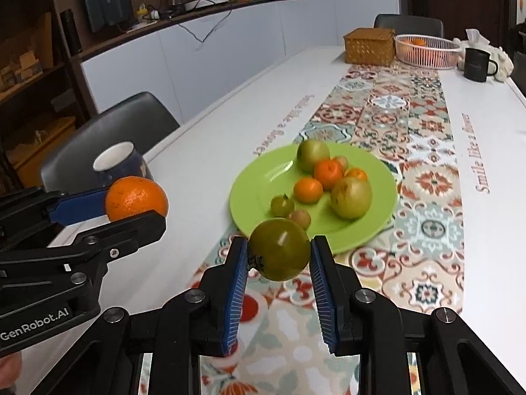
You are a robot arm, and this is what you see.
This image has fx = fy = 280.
left or right: which way does the green fruit at <278, 246> go to reach the pink basket at <442, 53>?
right
Compared with the dark blue mug at <108, 159>, is the pink basket at <442, 53> down or up in the picture?
up
State whether the wicker box at <364, 45> lies to the right or left of the green fruit at <278, 246> as seen in the image.
right
To get the dark blue mug at <108, 159> over to the pink basket at <442, 53>, would it have to go right or left in the image?
right
I need to know whether the green fruit at <278, 246> is too wide for fingers that open to 1 cm. Is it?
yes
